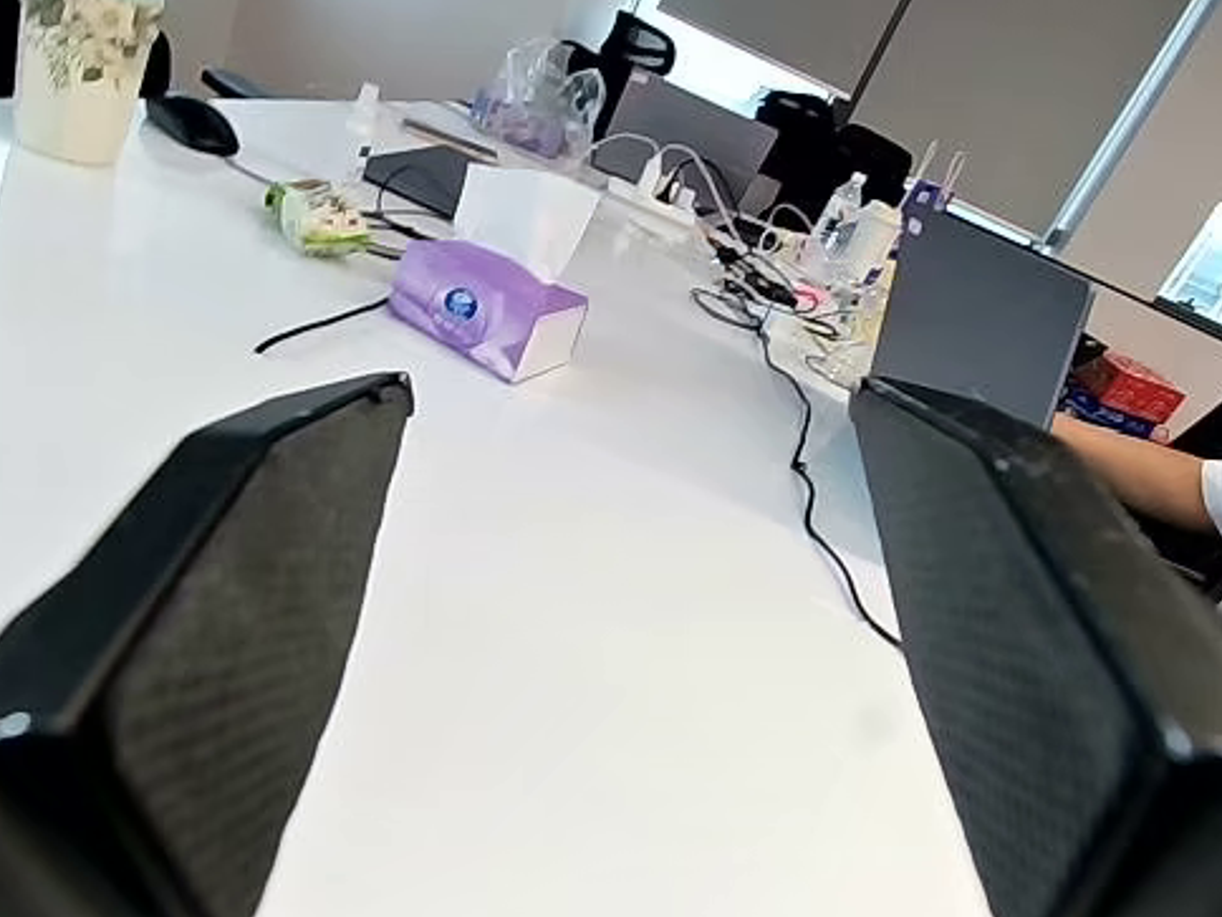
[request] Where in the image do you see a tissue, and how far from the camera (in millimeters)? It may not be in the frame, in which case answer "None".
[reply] [528, 213], 585 millimeters
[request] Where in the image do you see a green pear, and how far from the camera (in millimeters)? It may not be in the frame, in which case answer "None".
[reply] None
